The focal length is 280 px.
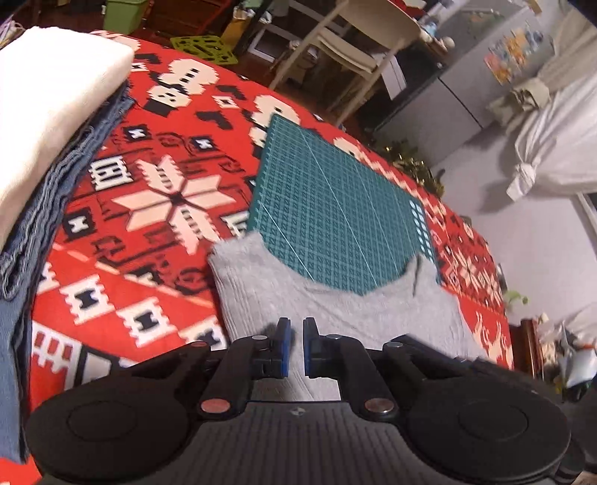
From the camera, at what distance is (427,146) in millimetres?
1545

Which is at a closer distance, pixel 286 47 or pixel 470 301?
pixel 470 301

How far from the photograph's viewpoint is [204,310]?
0.184 m

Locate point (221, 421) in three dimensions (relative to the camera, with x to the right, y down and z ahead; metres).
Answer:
(-0.017, 0.036, 0.053)

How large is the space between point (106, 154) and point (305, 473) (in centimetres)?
25.1

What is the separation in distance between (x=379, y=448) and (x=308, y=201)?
26.2cm

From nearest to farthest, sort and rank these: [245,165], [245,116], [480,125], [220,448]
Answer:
[220,448] → [245,165] → [245,116] → [480,125]

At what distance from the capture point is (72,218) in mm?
149

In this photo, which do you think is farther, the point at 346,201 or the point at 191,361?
the point at 346,201

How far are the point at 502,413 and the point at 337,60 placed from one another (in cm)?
127.4

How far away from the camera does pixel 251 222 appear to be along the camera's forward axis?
235 millimetres

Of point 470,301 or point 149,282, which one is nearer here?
point 149,282

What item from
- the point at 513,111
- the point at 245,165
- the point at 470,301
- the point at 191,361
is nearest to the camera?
the point at 191,361

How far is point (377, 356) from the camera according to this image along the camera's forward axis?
0.306 ft

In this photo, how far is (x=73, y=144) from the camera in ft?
0.455

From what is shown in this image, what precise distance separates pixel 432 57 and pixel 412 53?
0.448 ft

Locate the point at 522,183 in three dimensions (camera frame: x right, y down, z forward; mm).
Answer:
(1152, -394, 1045)

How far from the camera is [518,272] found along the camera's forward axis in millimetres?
1090

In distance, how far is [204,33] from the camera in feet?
3.504

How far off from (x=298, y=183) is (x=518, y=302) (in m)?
1.295

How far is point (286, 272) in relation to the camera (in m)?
0.212

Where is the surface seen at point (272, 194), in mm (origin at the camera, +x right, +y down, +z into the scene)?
(-26, -63, 263)

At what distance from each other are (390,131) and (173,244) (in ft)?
5.379
